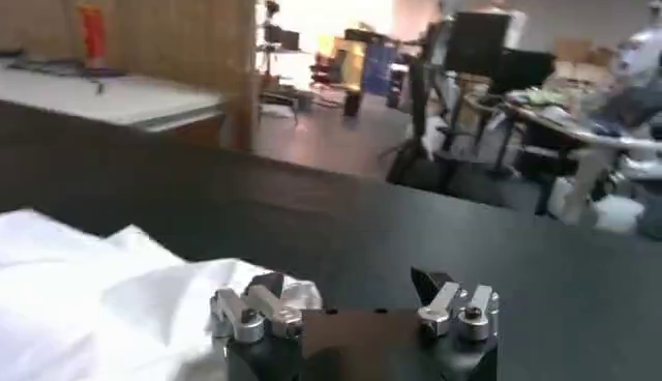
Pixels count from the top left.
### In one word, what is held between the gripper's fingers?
Nothing

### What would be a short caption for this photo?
Robot gripper over a dark table in a cluttered workspace

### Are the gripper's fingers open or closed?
Wide open

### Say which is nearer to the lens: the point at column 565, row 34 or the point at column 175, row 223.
the point at column 175, row 223

